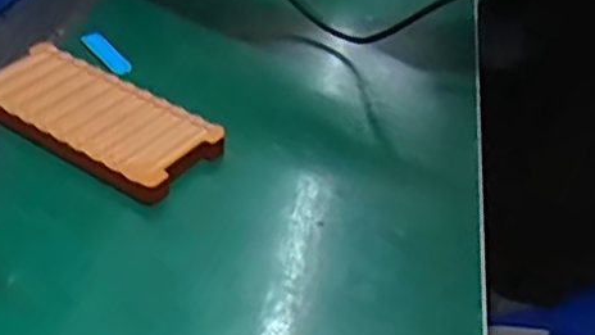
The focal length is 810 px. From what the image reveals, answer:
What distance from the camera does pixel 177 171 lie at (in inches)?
20.31

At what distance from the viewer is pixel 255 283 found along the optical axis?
45.6 centimetres

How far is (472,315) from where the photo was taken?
1.454 ft

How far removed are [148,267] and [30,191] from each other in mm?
98

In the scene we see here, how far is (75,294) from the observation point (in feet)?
1.447

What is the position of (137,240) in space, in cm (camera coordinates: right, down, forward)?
(-9.4, 4.3, 47.4)

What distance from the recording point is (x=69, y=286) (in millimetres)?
443

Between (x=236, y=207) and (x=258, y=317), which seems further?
(x=236, y=207)

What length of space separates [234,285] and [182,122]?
0.426ft

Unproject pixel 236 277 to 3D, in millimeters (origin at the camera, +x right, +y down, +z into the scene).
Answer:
(-35, 63, 461)

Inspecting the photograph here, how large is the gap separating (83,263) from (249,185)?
0.382 feet

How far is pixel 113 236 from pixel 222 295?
7.6 cm

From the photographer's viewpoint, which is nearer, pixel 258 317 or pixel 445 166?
pixel 258 317

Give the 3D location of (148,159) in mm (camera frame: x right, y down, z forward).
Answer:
(-93, -5, 504)

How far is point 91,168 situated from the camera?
0.506 m

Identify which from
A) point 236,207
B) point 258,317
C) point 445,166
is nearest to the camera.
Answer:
point 258,317

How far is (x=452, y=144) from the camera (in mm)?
563

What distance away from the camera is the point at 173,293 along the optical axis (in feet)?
1.495

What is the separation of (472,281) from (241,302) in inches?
5.15

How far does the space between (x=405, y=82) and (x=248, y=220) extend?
0.619 feet

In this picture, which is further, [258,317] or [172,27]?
[172,27]

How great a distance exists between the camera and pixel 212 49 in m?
0.700

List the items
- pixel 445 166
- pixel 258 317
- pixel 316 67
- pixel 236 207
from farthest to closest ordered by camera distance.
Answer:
pixel 316 67
pixel 445 166
pixel 236 207
pixel 258 317
